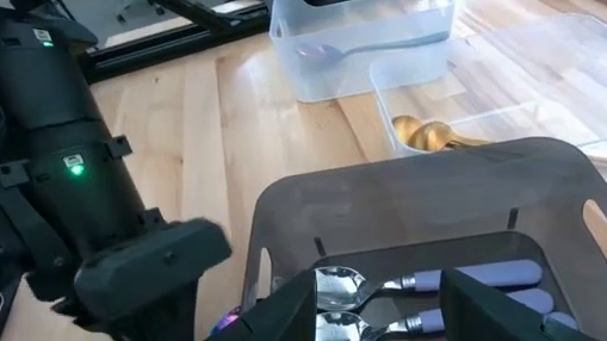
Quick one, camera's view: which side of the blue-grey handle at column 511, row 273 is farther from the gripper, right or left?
Right.
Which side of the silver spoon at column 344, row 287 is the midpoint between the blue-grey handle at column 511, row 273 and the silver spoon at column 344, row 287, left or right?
Right.
